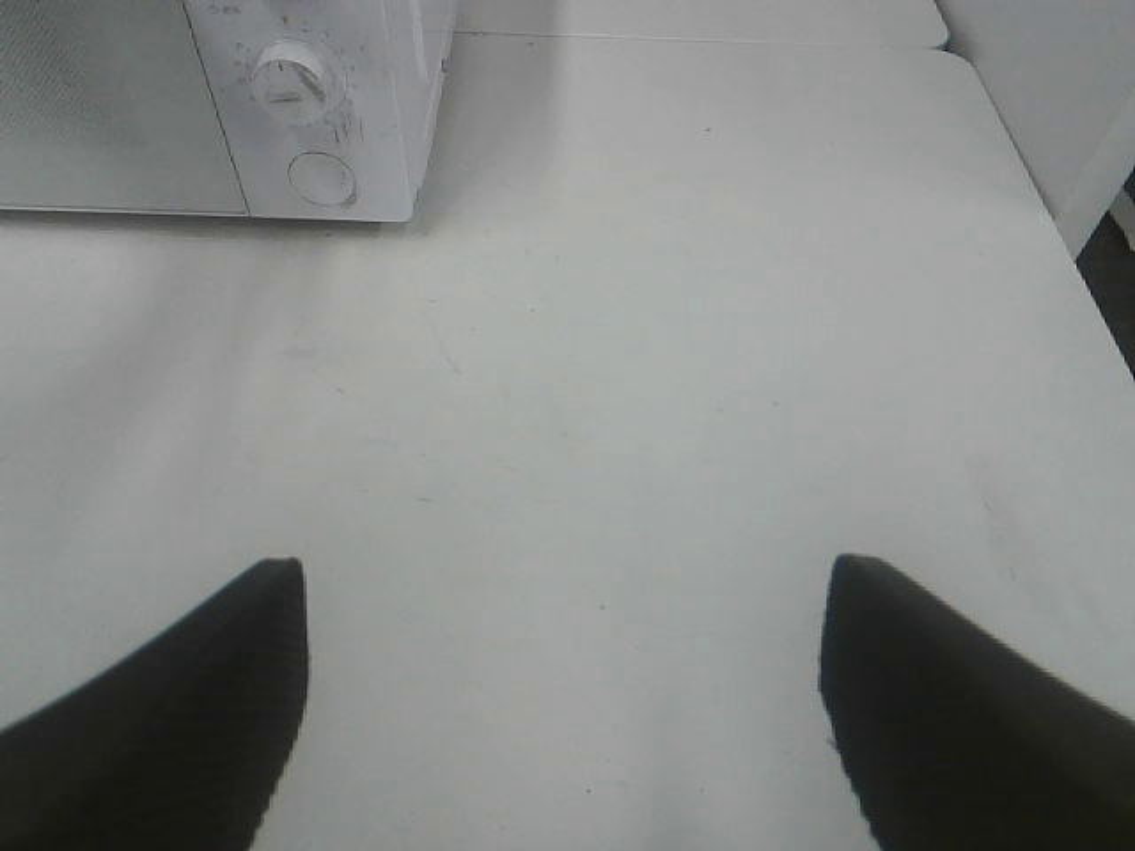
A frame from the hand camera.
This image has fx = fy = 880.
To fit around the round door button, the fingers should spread 3.5 cm.
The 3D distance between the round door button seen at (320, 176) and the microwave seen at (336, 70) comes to 6.8 cm.
